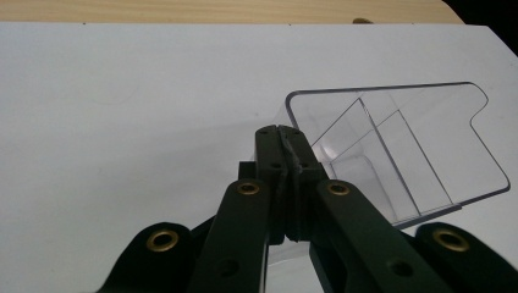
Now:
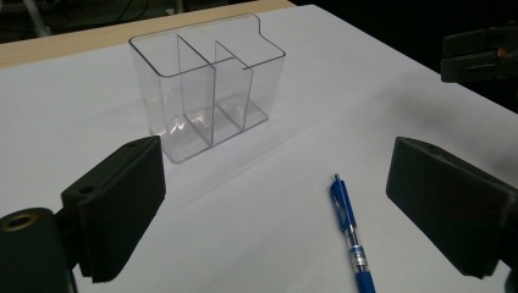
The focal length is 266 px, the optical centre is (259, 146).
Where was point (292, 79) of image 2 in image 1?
[466, 146]
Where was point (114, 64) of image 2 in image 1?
[262, 54]
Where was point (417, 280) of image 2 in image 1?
out of view
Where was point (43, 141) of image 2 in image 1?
[175, 159]
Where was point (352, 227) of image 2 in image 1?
out of view
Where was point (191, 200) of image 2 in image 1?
out of view
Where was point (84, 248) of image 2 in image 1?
on the gripper
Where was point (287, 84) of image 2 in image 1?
[460, 152]
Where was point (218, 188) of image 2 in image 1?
out of view
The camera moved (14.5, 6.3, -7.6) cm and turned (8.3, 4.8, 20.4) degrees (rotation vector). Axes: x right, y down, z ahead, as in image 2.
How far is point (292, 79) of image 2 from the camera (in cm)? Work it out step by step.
Same point in image 1: (466, 146)
Lens distortion: small
Corrected for the turn = (466, 146) rotated by (-8.3, -4.8, -20.4) degrees = (426, 119)
Disparity in x = 426 - 292 = 134 px
Pixels from centre = 426 - 259 = 167 px
Depth = (focal length · move right - pixels from centre · move ahead) / disparity = (266 · 14.5 - 167 · (-7.6)) / 134 = (3857 - (-1269.2)) / 134 = 5126.2 / 134 = 38.3 cm
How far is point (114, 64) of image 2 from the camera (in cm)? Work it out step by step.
Same point in image 1: (262, 54)
Lens distortion: small
Corrected for the turn = (262, 54) rotated by (-8.3, -4.8, -20.4) degrees = (216, 103)
Disparity in x = 216 - 114 = 102 px
Pixels from centre = 216 - 259 = -43 px
Depth = (focal length · move right - pixels from centre · move ahead) / disparity = (266 · 14.5 - (-43) · (-7.6)) / 102 = (3857 - 326.8) / 102 = 3530.2 / 102 = 34.6 cm
